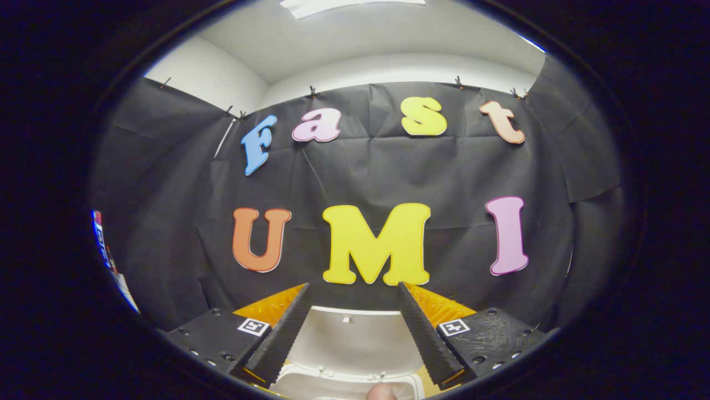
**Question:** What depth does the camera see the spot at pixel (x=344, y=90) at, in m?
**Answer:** 0.736 m.

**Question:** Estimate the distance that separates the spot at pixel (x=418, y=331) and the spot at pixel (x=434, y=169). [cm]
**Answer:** 57.5 cm.

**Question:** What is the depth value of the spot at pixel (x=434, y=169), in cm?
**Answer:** 55.4 cm.

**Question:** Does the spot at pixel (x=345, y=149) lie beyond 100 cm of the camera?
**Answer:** No.

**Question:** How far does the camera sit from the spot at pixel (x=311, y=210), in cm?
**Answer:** 61.1 cm.

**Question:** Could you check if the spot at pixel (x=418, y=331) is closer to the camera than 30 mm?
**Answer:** No.

